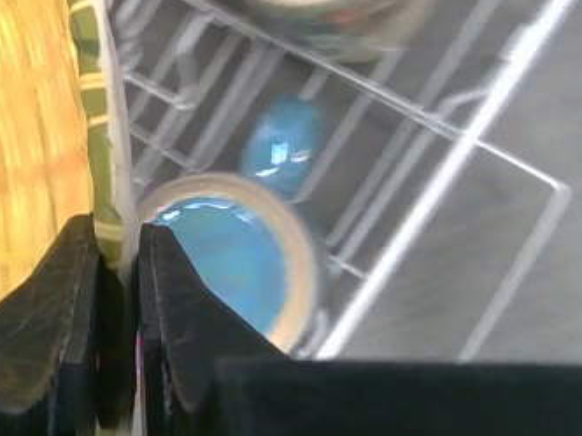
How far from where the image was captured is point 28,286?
0.100 m

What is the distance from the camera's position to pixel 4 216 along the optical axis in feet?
0.723

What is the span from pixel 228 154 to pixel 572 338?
0.206 meters

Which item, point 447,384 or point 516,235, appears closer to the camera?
point 447,384

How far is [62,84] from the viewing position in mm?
164

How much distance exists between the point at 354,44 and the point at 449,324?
0.177 m

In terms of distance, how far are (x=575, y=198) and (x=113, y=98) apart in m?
0.372

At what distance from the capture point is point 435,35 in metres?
0.452

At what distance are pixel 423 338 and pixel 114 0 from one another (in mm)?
264

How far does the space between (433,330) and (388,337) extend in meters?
0.025

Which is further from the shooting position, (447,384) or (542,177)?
(542,177)

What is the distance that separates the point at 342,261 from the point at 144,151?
12.7 cm

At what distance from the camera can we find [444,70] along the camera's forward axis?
0.450 m

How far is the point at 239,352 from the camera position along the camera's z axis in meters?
0.085

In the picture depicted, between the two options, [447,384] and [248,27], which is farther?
[248,27]

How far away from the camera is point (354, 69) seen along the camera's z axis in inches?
17.82

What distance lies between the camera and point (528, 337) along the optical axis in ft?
1.467

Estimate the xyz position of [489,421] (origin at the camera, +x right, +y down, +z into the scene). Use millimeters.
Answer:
(8, 9, 36)

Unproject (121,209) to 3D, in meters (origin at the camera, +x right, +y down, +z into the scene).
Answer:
(-0.028, -0.001, 0.121)

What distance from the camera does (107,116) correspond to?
11.7 cm

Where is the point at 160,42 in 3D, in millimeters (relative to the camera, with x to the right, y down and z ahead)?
(-77, -103, 435)
